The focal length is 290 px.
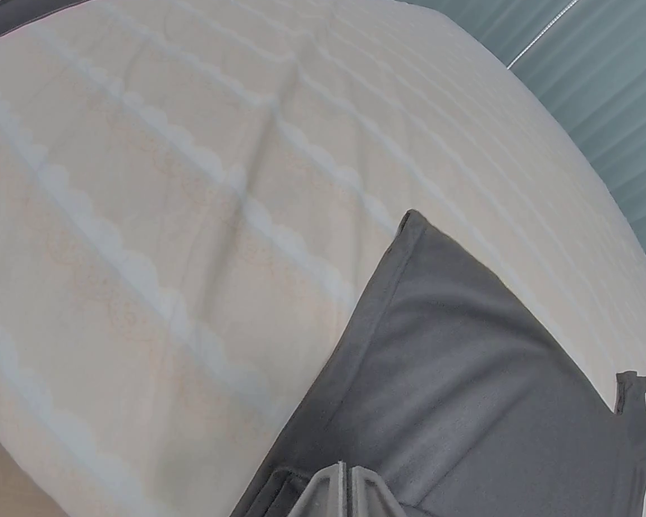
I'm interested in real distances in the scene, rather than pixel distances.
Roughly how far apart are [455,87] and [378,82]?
0.211 metres

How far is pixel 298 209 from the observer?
19.1 centimetres

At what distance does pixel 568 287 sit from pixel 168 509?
0.450m

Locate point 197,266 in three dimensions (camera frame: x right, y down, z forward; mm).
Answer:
(-66, 2, 148)

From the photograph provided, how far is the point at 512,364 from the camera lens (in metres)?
0.194

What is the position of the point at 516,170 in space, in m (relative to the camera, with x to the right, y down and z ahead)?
(0.278, -0.141, 0.379)

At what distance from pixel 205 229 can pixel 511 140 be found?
511 millimetres

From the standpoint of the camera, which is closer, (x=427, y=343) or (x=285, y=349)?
(x=285, y=349)

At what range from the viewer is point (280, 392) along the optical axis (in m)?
0.134

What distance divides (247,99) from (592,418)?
1.521 ft

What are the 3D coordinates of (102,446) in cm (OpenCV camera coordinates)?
(-10.1, 7.7, 9.4)

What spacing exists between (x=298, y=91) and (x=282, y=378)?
9.52 inches

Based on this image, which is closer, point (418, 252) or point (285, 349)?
point (285, 349)

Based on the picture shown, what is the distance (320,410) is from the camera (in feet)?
0.433

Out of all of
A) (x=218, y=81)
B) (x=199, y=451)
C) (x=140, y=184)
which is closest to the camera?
(x=199, y=451)

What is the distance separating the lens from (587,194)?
58.0 cm

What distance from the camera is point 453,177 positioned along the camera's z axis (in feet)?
0.938

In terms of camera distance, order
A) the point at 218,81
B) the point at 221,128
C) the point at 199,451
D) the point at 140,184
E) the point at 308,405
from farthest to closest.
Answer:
the point at 218,81 → the point at 221,128 → the point at 140,184 → the point at 308,405 → the point at 199,451

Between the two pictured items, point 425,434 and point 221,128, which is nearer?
point 425,434

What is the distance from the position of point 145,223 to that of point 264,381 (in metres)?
0.107

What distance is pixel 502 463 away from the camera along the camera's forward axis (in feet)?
0.492

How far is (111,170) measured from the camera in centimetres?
15.6

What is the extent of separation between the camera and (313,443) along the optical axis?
0.122 m
